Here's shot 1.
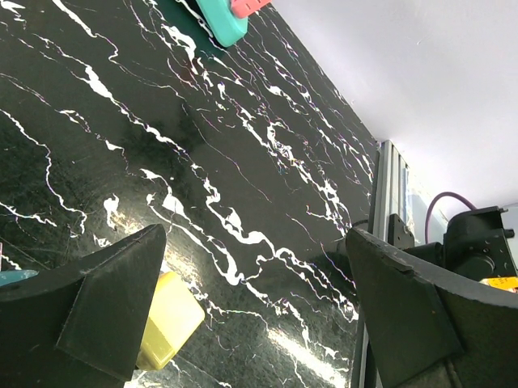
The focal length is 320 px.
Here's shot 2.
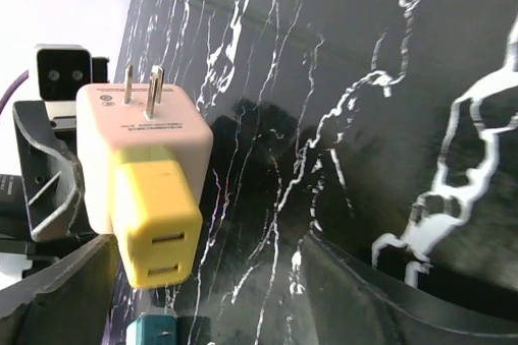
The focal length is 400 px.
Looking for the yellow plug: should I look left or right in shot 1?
left
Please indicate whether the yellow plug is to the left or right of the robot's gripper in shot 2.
left
